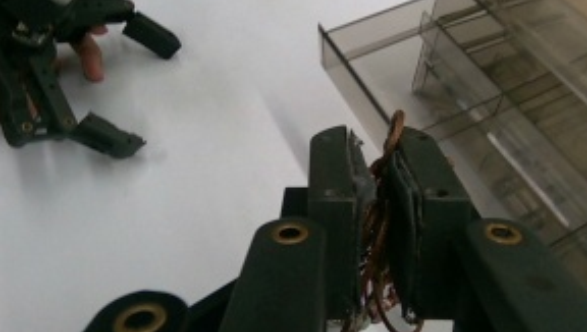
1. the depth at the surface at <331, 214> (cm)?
~7.8 centimeters
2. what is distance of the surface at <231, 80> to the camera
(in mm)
~347 millimeters
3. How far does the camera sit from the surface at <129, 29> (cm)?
~33.8 centimeters
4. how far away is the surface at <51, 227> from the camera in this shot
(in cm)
~28.7 centimeters
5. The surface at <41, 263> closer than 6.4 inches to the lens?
no
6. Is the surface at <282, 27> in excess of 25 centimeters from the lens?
yes
